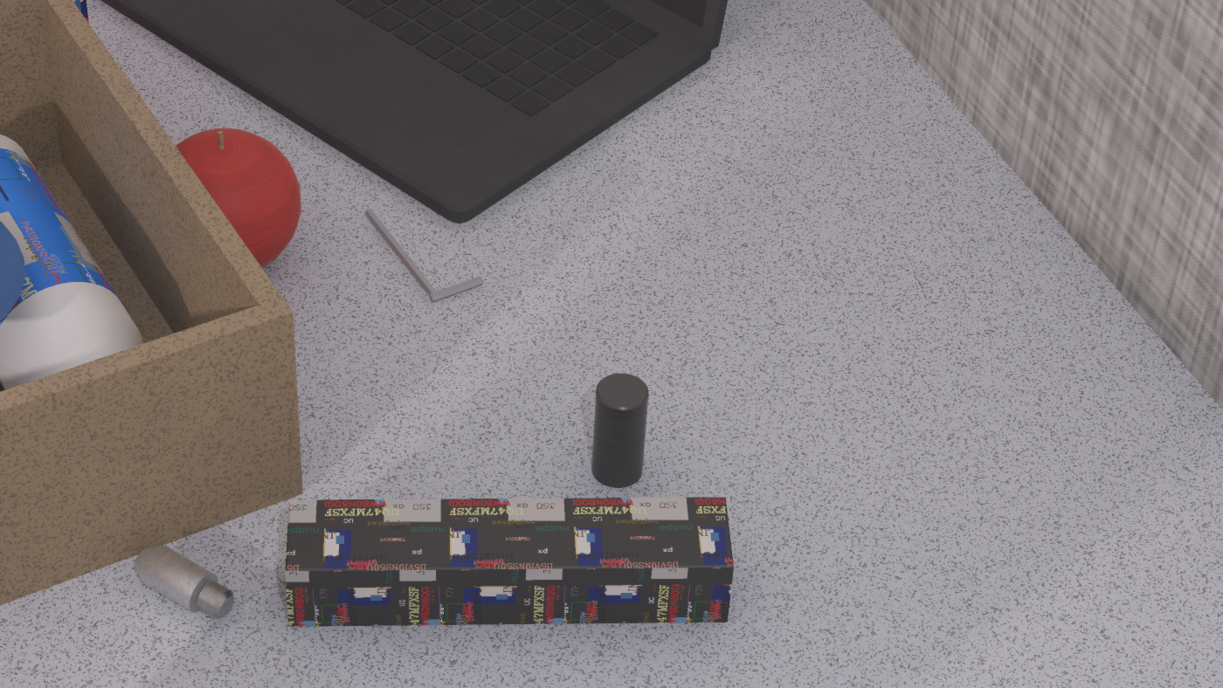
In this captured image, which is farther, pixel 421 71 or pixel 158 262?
pixel 421 71

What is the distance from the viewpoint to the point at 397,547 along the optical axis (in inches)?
45.96

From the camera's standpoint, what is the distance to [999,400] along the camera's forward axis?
1.314 meters

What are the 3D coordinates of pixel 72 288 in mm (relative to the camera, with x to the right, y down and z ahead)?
(-260, -27, 1234)

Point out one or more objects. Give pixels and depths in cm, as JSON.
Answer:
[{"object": "box", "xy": [507, 561], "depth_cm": 116.4}, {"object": "hex key", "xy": [415, 270], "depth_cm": 136.1}]

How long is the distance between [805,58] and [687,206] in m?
0.159

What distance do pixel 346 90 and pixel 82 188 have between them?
16.4cm

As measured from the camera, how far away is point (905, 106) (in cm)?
149.2

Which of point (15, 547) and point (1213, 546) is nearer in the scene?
point (15, 547)

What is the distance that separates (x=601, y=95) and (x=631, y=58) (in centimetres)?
4.1

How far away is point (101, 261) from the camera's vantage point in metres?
1.357

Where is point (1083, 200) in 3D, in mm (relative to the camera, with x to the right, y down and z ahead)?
(257, -78, 1390)

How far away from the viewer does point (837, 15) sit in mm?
1555

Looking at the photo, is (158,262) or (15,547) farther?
(158,262)

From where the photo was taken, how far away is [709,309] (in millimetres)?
1355

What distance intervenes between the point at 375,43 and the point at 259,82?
76 millimetres

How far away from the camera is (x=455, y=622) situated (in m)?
1.185

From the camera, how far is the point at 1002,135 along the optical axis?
4.770 feet
